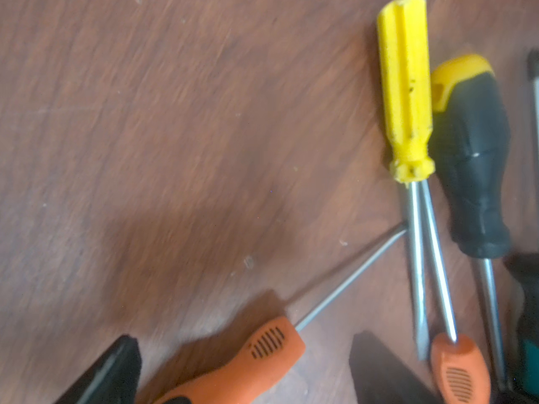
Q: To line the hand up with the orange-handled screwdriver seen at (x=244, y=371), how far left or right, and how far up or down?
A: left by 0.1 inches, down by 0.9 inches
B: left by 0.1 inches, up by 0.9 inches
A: A: left by 0.1 inches, down by 0.9 inches
